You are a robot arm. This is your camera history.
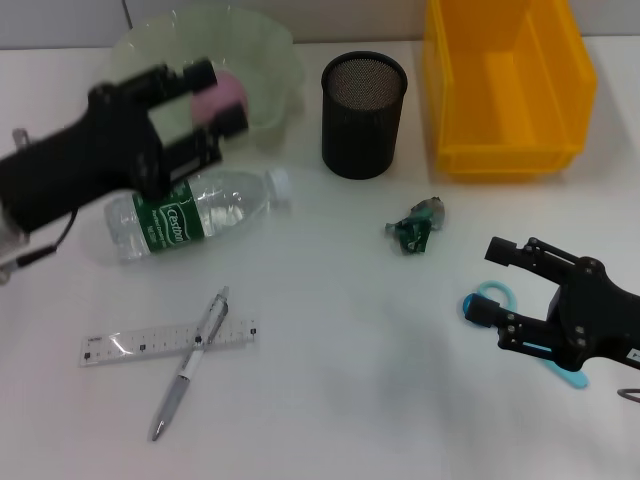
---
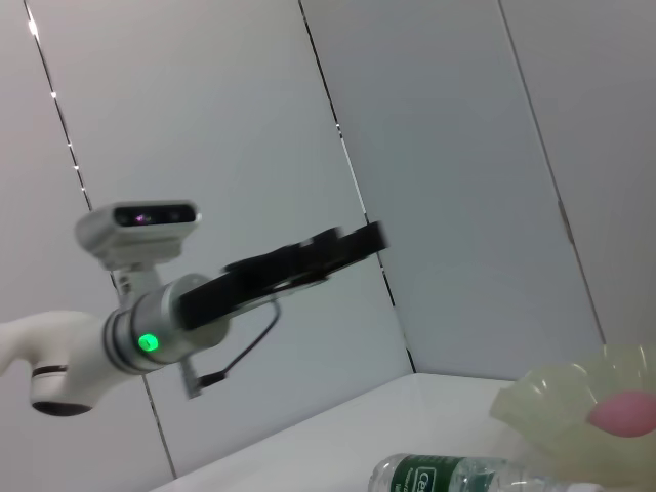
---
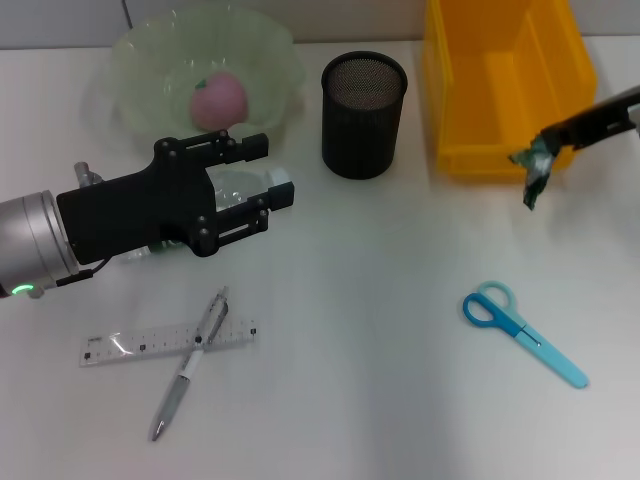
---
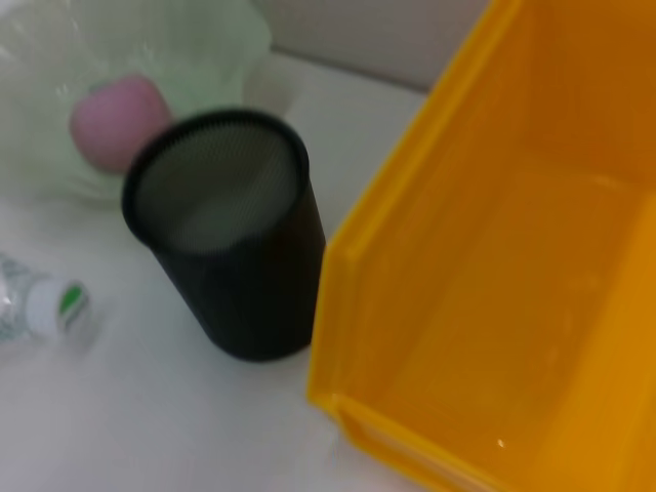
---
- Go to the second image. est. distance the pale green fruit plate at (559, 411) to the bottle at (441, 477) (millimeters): 197
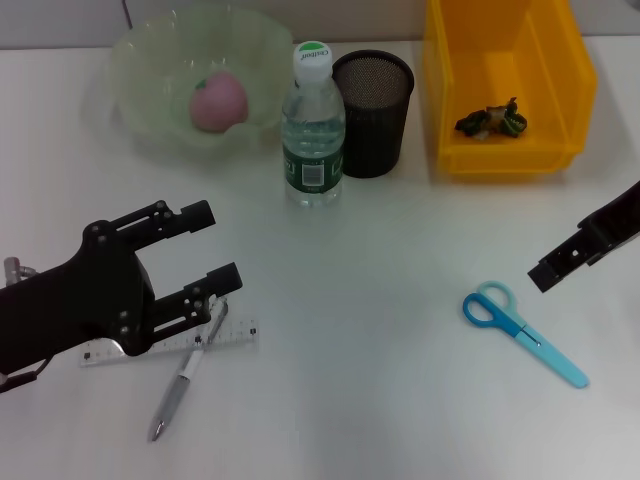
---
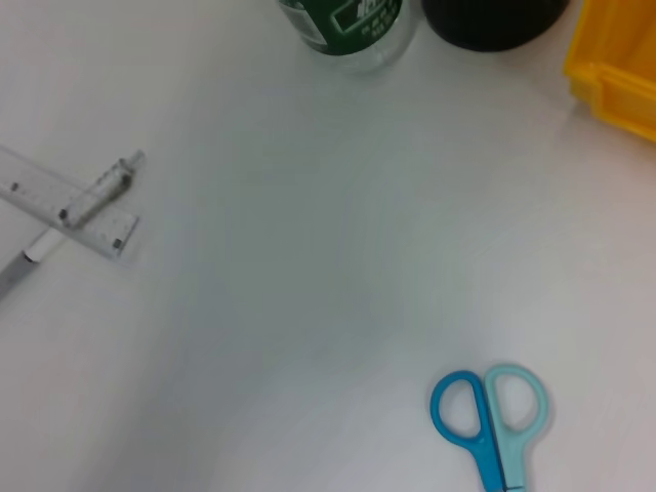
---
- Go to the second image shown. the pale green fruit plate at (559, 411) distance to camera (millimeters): 590
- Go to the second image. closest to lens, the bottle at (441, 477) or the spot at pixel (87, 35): bottle at (441, 477)
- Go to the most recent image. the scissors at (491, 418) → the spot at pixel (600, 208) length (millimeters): 111
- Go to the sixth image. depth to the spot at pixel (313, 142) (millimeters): 348
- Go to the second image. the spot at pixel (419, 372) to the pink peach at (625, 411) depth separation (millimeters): 520
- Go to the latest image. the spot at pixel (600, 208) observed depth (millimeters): 296
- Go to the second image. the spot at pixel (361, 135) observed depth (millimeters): 961
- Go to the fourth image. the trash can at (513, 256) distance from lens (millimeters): 347
